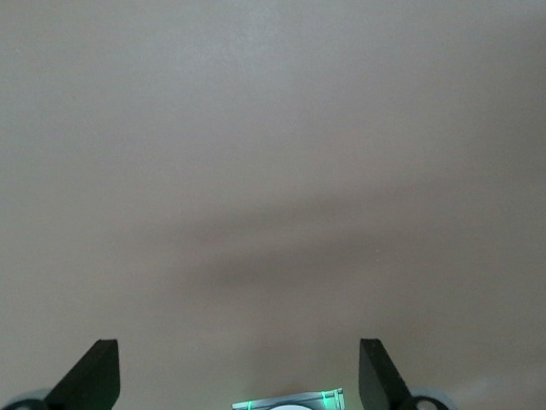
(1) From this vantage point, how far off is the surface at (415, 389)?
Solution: 72.5 cm
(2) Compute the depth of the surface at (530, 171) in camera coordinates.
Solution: 63.2 cm
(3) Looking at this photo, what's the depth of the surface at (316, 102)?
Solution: 59.8 cm
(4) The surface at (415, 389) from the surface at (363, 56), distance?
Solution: 57.0 cm
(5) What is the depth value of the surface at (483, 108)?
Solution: 60.6 cm
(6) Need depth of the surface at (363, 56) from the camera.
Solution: 58.3 cm
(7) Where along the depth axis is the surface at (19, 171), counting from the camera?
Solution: 61.3 cm
